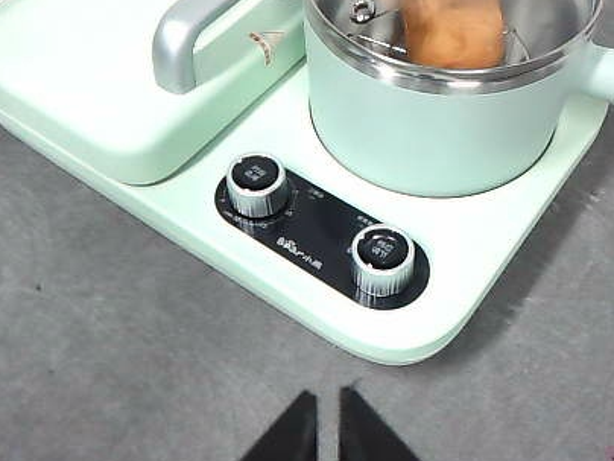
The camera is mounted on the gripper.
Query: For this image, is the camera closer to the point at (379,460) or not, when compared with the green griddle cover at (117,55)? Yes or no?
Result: yes
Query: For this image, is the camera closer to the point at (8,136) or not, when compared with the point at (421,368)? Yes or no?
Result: no
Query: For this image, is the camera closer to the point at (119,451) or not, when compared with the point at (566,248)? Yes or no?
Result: yes
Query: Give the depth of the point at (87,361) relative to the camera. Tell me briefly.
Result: Approximately 39.8 centimeters.
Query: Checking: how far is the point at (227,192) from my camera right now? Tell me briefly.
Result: It's 39.0 centimeters away.
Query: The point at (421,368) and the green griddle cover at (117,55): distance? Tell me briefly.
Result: roughly 25.7 centimeters
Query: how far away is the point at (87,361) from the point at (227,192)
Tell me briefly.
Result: Approximately 12.7 centimeters.
